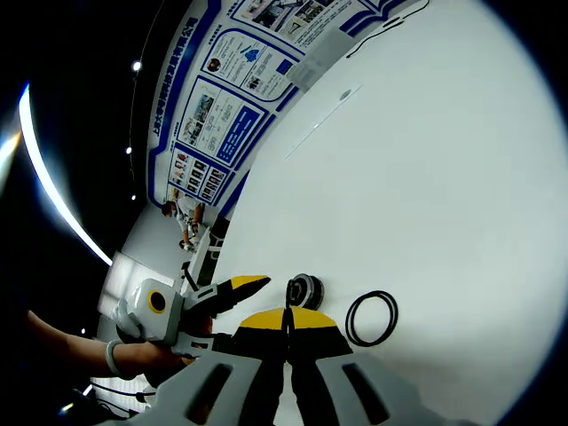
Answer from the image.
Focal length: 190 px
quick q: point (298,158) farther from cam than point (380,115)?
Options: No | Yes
Yes
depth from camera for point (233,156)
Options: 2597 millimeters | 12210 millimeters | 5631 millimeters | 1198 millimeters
2597 millimeters
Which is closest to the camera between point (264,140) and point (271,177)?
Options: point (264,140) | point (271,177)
point (271,177)
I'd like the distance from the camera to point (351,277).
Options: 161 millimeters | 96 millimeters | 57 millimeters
161 millimeters
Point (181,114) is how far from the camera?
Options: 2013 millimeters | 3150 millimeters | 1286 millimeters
2013 millimeters
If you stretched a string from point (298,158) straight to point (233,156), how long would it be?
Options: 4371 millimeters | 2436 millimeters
2436 millimeters
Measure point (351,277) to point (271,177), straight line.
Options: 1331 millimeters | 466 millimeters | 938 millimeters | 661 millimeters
466 millimeters
